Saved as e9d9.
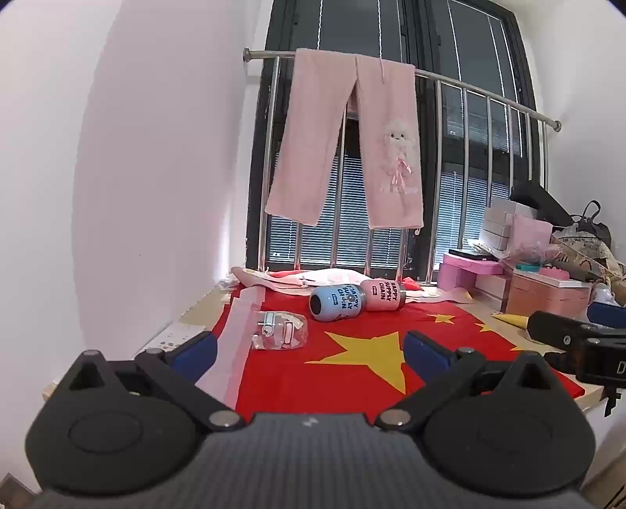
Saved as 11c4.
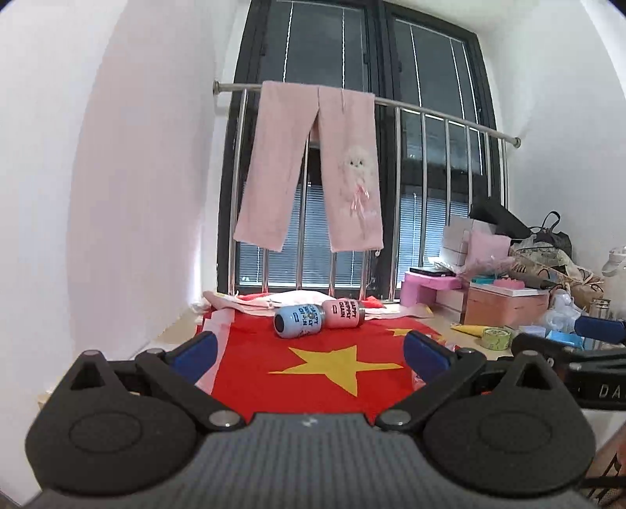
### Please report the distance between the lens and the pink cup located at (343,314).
roughly 78.4 centimetres

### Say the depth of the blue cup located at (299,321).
roughly 68.5 centimetres

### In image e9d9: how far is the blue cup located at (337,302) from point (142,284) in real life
roughly 39.3 centimetres

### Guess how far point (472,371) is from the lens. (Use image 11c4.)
roughly 7.7 centimetres

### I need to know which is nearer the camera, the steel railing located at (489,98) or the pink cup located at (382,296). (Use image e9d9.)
the pink cup

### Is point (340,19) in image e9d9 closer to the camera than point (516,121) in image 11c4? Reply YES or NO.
YES

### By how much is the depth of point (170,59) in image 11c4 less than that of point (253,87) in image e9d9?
51.6 centimetres

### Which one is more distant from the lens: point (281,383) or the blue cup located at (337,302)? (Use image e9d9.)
the blue cup located at (337,302)

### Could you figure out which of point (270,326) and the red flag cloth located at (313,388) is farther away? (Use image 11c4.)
point (270,326)

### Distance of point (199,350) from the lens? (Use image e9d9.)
roughly 11.8 centimetres

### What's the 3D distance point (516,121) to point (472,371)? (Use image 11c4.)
roughly 175.5 centimetres

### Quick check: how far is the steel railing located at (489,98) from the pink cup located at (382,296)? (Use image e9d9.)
roughly 104.2 centimetres

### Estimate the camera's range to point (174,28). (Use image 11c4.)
roughly 46.4 centimetres

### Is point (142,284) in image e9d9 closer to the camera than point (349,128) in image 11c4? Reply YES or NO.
YES

